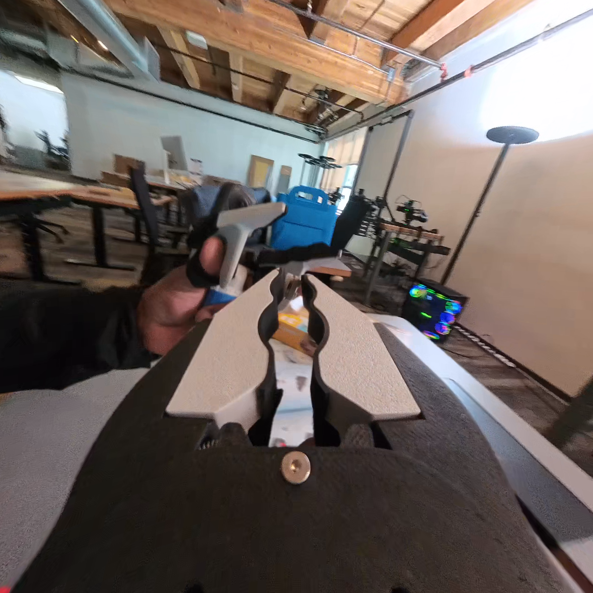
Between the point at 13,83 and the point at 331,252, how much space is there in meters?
7.200

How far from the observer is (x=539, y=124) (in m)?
2.261

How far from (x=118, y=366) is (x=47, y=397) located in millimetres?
163

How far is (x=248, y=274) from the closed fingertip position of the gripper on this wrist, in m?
0.112

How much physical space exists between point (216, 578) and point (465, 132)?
4.110 metres

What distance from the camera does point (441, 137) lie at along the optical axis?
3.330 m

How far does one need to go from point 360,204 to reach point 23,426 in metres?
1.538

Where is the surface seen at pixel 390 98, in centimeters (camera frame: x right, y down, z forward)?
(158.2, -333.2, 419.8)

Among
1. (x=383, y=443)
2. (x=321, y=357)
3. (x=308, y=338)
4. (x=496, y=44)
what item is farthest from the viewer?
(x=496, y=44)

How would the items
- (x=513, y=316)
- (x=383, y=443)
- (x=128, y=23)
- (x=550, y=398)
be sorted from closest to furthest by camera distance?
(x=383, y=443), (x=550, y=398), (x=513, y=316), (x=128, y=23)

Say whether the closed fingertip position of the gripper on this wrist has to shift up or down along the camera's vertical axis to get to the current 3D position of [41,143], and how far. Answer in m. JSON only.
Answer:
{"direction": "up", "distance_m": 2.855}

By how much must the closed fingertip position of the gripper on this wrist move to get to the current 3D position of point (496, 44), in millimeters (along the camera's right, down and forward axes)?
(2200, -2750, 2578)

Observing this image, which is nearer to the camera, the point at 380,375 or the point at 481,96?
the point at 380,375

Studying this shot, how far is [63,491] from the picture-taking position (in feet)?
0.719

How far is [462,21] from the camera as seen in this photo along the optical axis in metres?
2.761

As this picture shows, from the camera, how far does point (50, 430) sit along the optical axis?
0.863 ft

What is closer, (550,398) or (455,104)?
(550,398)

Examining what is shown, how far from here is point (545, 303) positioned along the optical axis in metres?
2.108

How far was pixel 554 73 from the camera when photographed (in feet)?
7.160

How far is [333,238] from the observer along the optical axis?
1.552 m

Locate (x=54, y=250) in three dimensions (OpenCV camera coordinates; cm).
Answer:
(-249.4, -47.2, 256.1)

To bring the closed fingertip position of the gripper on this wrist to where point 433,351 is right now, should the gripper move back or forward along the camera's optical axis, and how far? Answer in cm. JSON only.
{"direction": "forward", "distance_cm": 45.5}

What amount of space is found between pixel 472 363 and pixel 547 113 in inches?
90.87

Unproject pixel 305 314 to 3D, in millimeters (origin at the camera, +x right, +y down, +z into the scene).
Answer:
(20, 39, 533)

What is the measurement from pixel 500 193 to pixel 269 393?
11.218 feet

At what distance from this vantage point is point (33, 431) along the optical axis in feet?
0.848

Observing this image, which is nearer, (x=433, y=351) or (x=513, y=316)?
(x=433, y=351)
